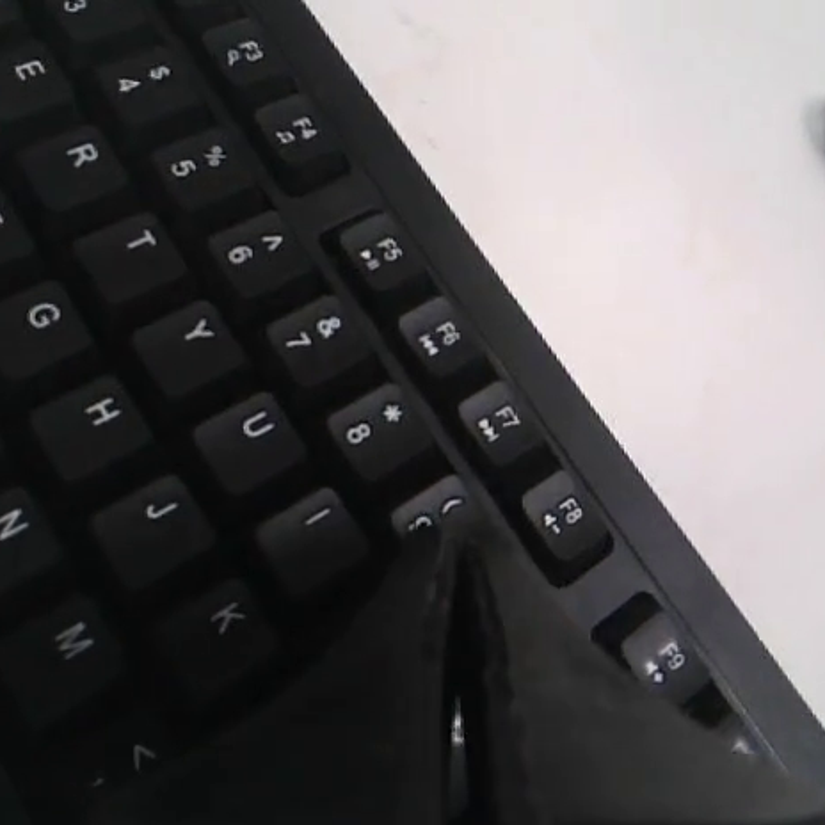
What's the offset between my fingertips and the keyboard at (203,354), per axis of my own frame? 41mm left; 28mm up; 37mm forward
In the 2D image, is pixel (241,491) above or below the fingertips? above
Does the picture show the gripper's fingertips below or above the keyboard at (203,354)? below
